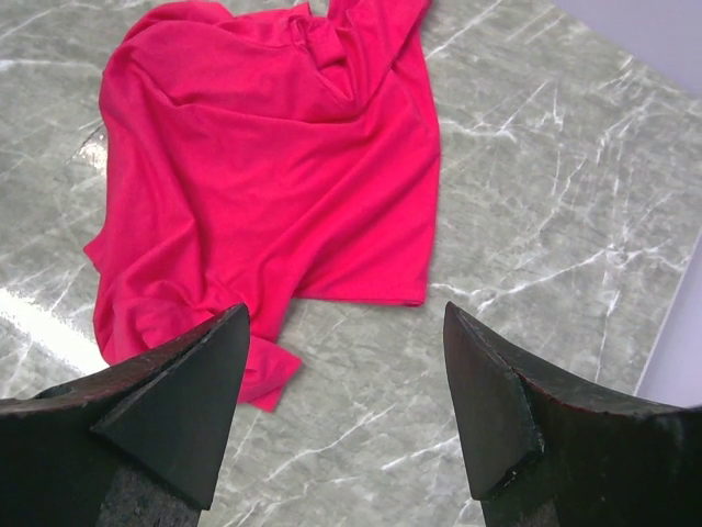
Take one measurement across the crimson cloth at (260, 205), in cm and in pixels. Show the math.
Physical span ≈ 30.9 cm
Endpoints: (106, 205), (436, 205)
Span in pixels = 436 - 106 = 330 px
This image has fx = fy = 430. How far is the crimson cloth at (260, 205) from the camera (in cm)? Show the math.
Depth = focal length · physical span / span in pixels = 430 · 30.9 / 330 = 40.3 cm
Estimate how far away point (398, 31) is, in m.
0.465
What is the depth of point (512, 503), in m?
0.083
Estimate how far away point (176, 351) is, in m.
0.100
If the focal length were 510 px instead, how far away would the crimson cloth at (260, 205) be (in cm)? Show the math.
Depth = focal length · physical span / span in pixels = 510 · 30.9 / 330 = 47.8 cm
